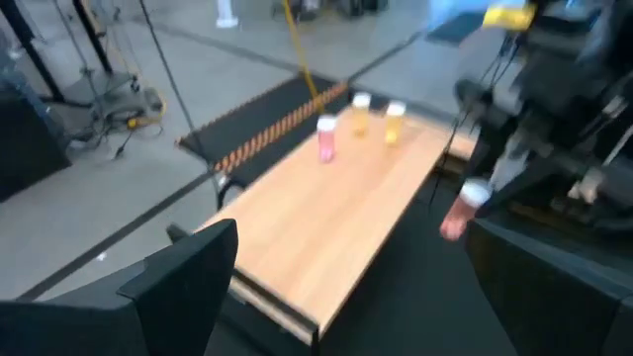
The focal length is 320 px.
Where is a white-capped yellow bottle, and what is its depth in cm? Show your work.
Position in the image: (397, 108)
Endpoints: (388, 143), (397, 102)
Apparent size = √((397 - 388)² + (143 - 102)²) = 42 px
Actual size ≈ 6.8 cm
Distance from the camera = focal length × actual size / apparent size = 320 × 6.8 / 42 = 51.8 cm
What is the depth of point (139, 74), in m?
3.112
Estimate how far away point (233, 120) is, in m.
2.469
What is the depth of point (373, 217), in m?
0.406
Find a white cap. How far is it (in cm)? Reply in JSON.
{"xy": [476, 192], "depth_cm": 29.7}
